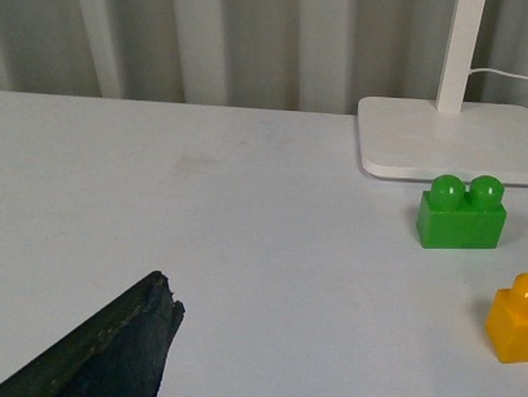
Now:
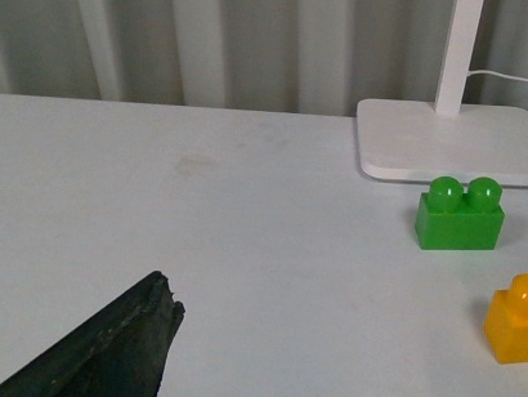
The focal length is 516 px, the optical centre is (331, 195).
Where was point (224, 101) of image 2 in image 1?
[225, 98]
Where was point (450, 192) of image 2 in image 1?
[451, 191]
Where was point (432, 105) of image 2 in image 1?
[433, 103]
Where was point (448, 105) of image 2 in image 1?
[450, 103]
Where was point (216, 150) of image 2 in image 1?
[217, 148]
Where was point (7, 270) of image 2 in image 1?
[6, 267]
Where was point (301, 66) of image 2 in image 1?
[302, 64]
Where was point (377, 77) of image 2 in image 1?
[379, 76]
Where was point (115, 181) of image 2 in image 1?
[115, 178]
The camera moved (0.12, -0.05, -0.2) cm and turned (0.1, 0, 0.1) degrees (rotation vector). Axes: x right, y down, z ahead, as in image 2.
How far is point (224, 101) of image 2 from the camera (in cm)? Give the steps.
In image 1: (225, 98)
Lens distortion: small
Corrected for the turn = (225, 98) rotated by (-0.1, 0, -0.1) degrees = (225, 99)
Parallax in y = 99 - 101 = -2 px, too small to triangulate
Depth by eye ~ 68.8 cm
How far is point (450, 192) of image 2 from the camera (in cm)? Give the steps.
In image 1: (451, 191)
Lens distortion: small
Corrected for the turn = (451, 191) rotated by (-0.1, 0, -0.1) degrees = (451, 192)
Parallax in x = 451 - 450 = 1 px, too small to triangulate
Depth by eye ~ 40.9 cm
